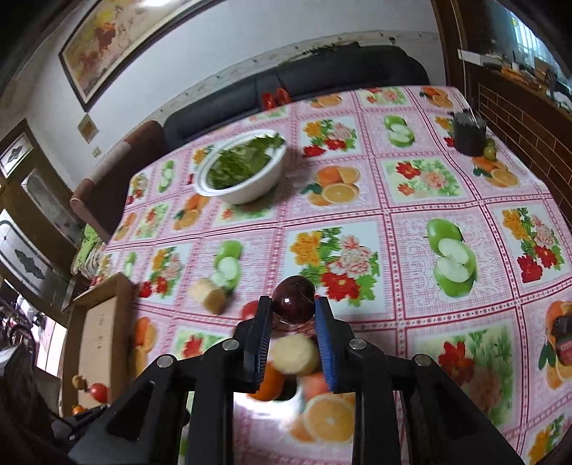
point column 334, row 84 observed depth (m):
1.000
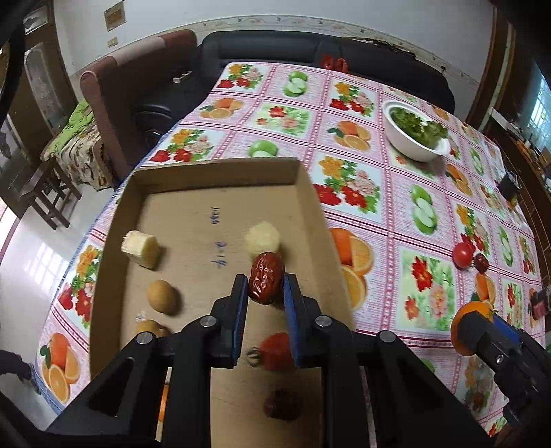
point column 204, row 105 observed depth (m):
0.370
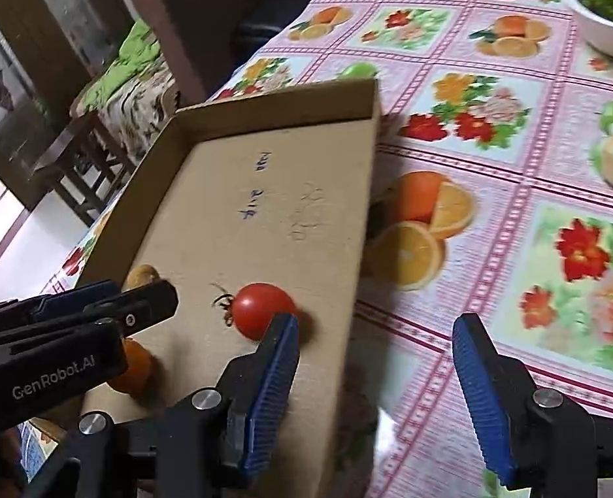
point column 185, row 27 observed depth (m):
1.182
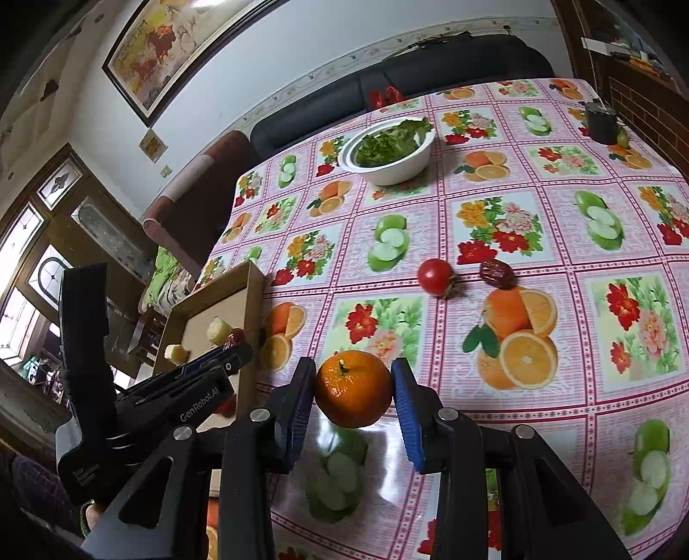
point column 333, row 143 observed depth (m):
0.465
